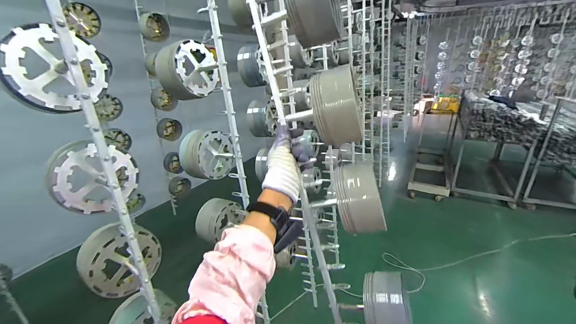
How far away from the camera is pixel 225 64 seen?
1.876 ft

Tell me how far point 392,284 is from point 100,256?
0.554 m

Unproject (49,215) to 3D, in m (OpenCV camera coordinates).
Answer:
(-1.260, 0.284, 1.334)

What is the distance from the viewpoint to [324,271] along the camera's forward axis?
0.543 metres

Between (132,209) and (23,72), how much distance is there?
1.380 m

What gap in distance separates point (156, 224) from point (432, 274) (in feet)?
6.985

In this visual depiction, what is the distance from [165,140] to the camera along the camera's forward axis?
165.8cm

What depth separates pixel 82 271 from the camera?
45.5cm

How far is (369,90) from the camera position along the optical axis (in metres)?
1.772

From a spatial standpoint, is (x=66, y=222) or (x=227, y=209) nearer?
(x=227, y=209)

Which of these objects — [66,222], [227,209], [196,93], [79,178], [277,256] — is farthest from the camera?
[66,222]

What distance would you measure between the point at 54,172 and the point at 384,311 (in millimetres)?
612

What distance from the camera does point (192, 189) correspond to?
1853 mm

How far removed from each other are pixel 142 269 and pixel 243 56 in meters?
0.672

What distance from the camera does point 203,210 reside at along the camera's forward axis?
2.373 feet

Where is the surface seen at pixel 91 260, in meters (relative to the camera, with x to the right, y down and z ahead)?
(-0.360, 0.180, 0.462)

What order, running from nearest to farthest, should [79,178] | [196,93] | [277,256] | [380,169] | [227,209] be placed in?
1. [79,178]
2. [196,93]
3. [227,209]
4. [277,256]
5. [380,169]

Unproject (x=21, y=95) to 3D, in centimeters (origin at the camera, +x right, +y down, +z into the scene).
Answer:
(-39.3, -9.9, 37.3)

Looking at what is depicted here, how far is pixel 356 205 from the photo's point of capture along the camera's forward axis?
1.434 ft

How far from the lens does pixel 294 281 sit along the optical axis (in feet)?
5.549

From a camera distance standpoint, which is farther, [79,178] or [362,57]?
[362,57]

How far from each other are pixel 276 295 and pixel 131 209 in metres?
1.065

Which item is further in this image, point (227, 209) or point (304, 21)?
point (227, 209)
